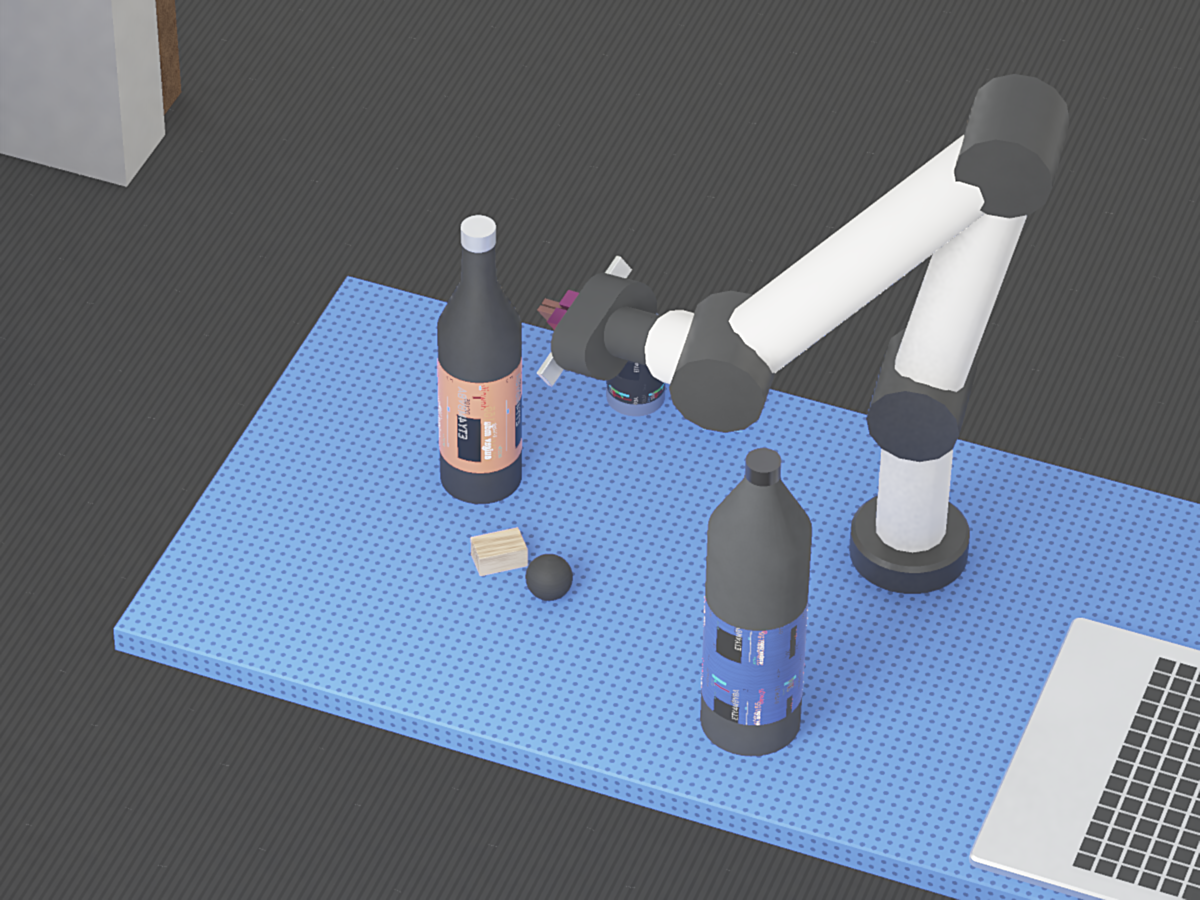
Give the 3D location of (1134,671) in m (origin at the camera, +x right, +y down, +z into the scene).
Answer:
(0.470, 0.195, 3.804)

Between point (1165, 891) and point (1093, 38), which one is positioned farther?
point (1093, 38)

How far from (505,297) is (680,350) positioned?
250mm

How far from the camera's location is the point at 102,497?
5.271m

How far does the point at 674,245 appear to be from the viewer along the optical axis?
5627mm

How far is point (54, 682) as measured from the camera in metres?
5.043

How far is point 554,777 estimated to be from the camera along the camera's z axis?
375.6cm

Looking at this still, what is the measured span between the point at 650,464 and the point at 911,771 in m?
0.442

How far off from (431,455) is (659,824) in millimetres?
998

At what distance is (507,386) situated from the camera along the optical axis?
387.9 centimetres

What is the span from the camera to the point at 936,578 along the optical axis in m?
3.875

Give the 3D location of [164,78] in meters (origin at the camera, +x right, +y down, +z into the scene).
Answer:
(-0.581, -0.495, 5.773)

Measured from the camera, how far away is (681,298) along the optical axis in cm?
555.1

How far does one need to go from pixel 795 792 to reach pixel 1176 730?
0.338 metres

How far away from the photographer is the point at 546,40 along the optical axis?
5.940 metres

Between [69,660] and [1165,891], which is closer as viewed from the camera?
[1165,891]

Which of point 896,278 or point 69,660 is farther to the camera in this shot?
point 69,660
